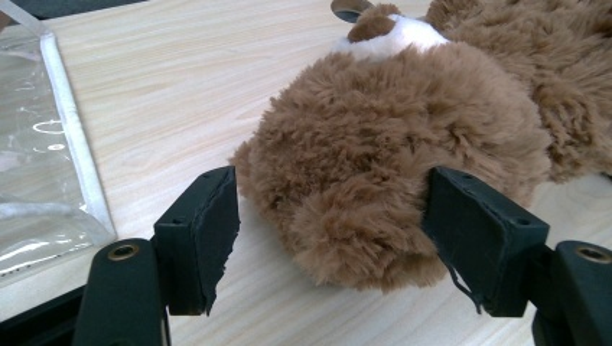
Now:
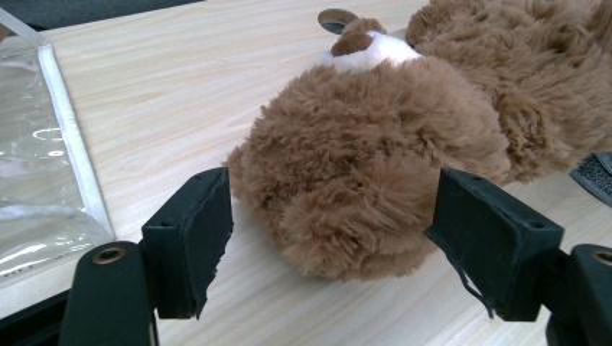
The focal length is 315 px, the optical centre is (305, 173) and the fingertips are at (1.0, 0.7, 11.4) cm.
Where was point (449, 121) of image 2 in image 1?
[485, 115]
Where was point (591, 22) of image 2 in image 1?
out of view
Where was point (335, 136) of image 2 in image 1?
[353, 131]
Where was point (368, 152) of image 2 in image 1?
[392, 149]
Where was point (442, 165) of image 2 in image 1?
[476, 165]
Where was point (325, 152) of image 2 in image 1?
[342, 149]
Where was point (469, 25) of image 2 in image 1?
[501, 8]
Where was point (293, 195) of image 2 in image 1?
[306, 196]
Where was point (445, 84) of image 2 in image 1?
[479, 72]
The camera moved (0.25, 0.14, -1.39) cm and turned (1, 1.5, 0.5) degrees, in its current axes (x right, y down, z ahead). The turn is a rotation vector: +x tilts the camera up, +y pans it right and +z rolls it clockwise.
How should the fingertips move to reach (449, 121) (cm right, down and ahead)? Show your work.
Match in image 1: (485, 115)
Lens distortion: small
Without the rotation = (485, 115) rotated by (-1, -1.5, -0.5) degrees = (473, 120)
Disparity in x = 473 - 449 = 24 px
Pixels from centre = 473 - 305 = 168 px
Depth = (focal length * move right - pixels from centre * move ahead) / disparity = (315 * 0.25 - 168 * (-1.39)) / 24 = (78.75 - (-233.52)) / 24 = 312.27 / 24 = 13.0 cm
Right of the camera = (x - centre x) * depth / focal length = (449 - 305) * 13.0 / 315 = 5.9 cm
Down from the camera = (y - centre y) * depth / focal length = (121 - 173) * 13.0 / 315 = -2.1 cm
Offset = (right, down, depth) - fingertips = (5.9, -2.1, 13.0) - (1.0, 0.7, 11.4) = (4.9, -2.8, 1.6) cm
If I closed now, would that point be between the fingertips? no
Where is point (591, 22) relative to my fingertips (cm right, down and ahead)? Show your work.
Match in image 1: out of view, so can't triangulate
Depth ≈ 15.4 cm
Right of the camera = (x - centre x) * depth / focal length = (591 - 305) * 15.4 / 315 = 14.0 cm
Down from the camera = (y - centre y) * depth / focal length = (22 - 173) * 15.4 / 315 = -7.4 cm
Offset = (right, down, depth) - fingertips = (14.0, -7.4, 15.4) - (1.0, 0.7, 11.4) = (13.0, -8.1, 4.0) cm
If I closed now, would that point be between the fingertips? no
